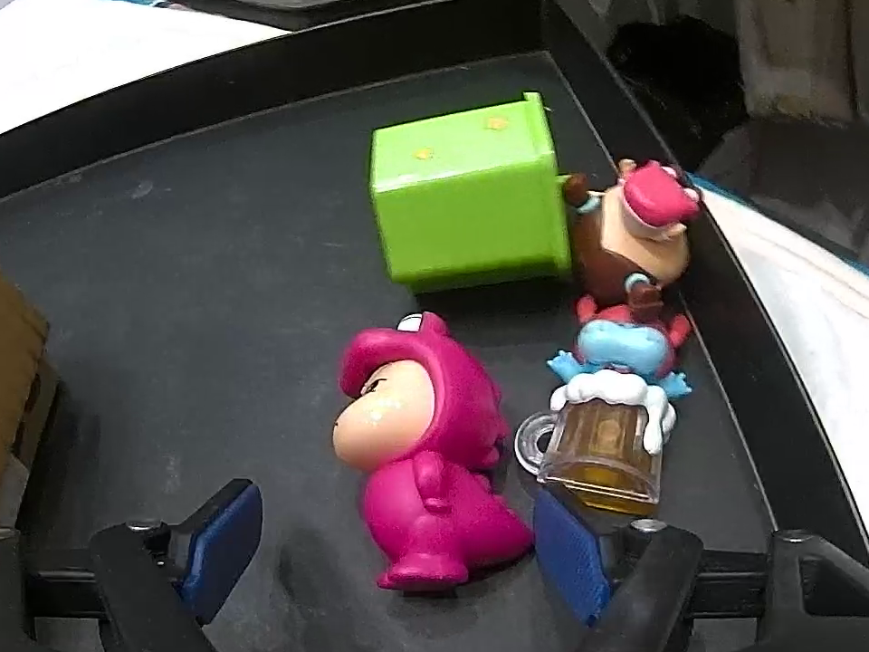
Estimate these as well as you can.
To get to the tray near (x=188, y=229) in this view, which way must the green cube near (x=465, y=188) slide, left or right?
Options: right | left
left
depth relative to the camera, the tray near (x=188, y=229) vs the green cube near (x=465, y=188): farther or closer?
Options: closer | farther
farther
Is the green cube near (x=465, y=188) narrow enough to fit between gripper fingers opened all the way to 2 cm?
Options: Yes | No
No
